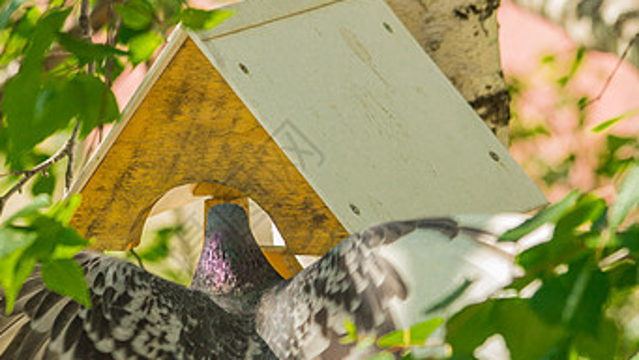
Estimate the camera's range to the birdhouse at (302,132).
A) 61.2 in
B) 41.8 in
B) 41.8 in
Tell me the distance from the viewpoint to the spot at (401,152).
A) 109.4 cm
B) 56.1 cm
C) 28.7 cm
A) 109.4 cm
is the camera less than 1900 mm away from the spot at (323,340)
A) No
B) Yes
B) Yes
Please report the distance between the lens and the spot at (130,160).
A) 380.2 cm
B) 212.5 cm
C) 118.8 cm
C) 118.8 cm
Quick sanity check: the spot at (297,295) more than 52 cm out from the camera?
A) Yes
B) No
A) Yes
